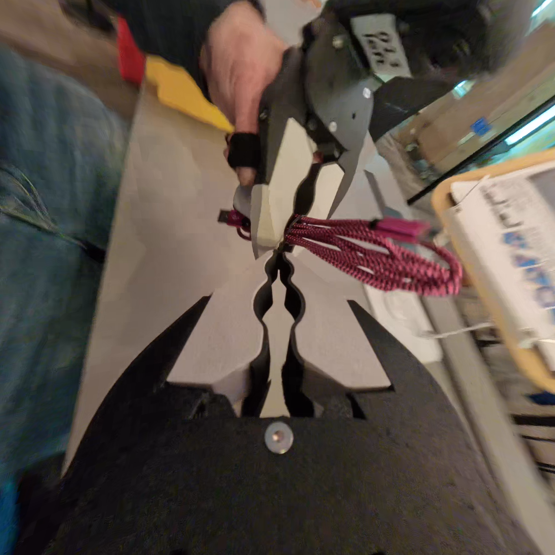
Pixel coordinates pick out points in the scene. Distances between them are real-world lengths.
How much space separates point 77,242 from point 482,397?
0.764 meters

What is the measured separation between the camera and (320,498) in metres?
0.042

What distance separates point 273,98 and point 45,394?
1.048ft

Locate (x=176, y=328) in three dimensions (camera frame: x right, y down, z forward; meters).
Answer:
(-0.035, 0.018, 0.080)

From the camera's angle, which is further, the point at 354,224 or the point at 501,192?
the point at 501,192

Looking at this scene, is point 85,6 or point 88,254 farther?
point 85,6

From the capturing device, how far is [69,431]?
0.794 ft

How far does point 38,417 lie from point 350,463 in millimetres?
309

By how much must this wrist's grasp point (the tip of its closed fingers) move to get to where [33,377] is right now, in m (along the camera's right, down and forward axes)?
(-0.230, 0.109, 0.067)

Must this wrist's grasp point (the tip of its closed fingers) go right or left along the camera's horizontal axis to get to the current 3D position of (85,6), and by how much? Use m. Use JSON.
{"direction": "left", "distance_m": 1.067}

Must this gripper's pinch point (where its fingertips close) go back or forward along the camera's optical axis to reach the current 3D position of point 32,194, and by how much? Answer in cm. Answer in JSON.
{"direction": "forward", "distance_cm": 8.5}

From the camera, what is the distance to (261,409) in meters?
0.256

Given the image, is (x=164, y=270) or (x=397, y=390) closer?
(x=397, y=390)

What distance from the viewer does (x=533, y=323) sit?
291 millimetres

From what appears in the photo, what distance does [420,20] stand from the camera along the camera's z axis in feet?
0.347

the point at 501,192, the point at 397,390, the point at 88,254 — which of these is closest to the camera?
the point at 397,390

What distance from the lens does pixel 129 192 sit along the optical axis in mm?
287

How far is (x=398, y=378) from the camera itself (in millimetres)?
66

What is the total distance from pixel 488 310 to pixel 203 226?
41.2cm

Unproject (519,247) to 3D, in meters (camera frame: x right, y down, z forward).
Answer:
(0.340, -0.042, 0.328)

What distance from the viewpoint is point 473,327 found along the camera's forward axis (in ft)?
1.175

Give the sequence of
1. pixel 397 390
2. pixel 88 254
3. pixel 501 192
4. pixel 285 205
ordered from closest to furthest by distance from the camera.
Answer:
1. pixel 397 390
2. pixel 285 205
3. pixel 88 254
4. pixel 501 192

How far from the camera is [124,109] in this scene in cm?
120.1

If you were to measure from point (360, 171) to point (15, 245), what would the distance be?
73.4 centimetres

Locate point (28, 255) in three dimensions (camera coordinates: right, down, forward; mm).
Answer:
(-246, -21, 230)

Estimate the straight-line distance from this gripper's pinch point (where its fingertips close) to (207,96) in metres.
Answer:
0.166

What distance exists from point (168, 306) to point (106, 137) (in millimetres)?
264
